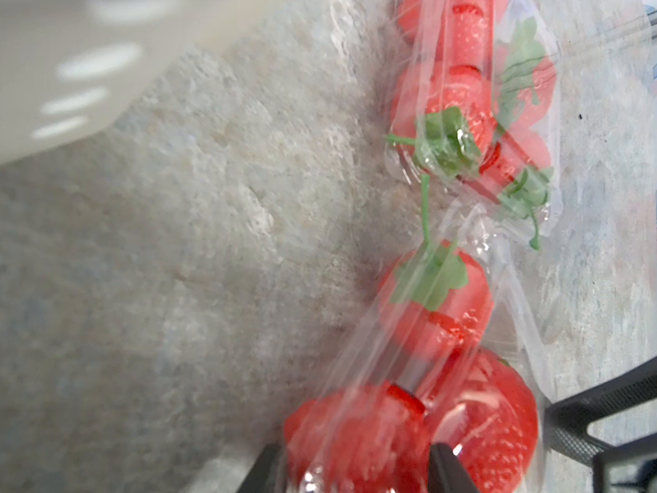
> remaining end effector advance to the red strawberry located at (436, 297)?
around 40 millimeters
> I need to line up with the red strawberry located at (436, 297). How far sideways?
right 25 millimeters
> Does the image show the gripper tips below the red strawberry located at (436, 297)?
yes
